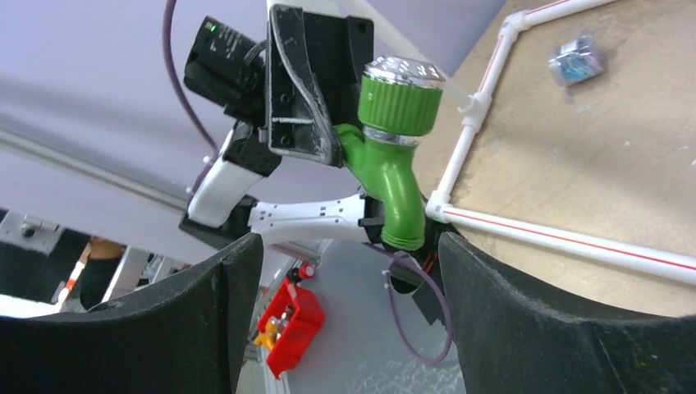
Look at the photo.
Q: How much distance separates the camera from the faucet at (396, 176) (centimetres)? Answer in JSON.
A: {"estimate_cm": 16.8}
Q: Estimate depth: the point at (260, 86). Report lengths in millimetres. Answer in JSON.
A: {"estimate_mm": 324}
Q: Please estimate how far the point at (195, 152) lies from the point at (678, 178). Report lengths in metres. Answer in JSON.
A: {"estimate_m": 0.753}
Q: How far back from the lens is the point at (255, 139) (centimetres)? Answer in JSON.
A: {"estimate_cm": 36.8}
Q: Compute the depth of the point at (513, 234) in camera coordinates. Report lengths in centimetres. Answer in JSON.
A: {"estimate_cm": 47.7}
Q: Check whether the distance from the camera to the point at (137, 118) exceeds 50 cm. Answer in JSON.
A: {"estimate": true}
